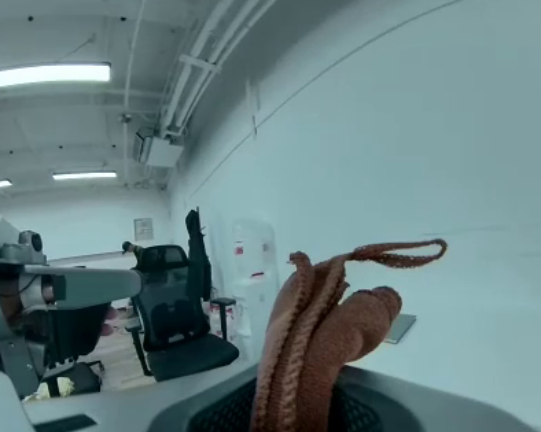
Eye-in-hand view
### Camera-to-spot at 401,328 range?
about 51.2 cm

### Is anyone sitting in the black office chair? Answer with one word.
No

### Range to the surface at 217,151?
about 259.8 cm

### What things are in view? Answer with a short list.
brown cloth, black office chair, robot arm, ceiling lights, pipes, white wall

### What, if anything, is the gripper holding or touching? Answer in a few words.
a brown cloth with a loop

